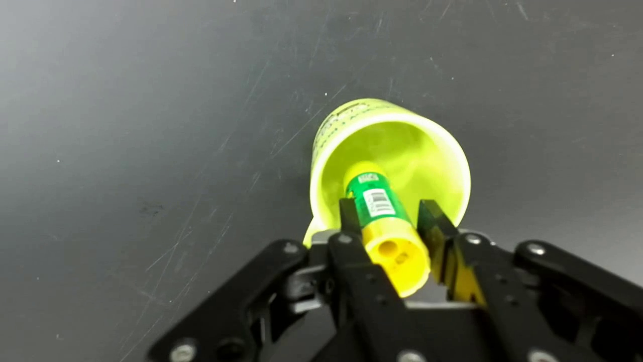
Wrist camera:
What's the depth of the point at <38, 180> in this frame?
~29 cm
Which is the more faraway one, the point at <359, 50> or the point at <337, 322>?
The point at <359, 50>
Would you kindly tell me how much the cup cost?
Sorry, I can't tell from the photo.
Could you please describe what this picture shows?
A black robotic gripper is around a green and yellow glue stick at the opening of a yellow-green cup, above a dark, scratched surface.
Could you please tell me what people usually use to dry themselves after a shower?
A towel
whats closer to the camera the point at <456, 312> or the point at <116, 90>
The point at <456, 312>
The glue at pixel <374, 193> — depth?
~18 cm
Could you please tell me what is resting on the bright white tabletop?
The surface is actually dark grey rather than bright white, and a yellow-green cup is resting on it.
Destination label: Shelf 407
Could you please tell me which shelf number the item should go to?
Shelf 407
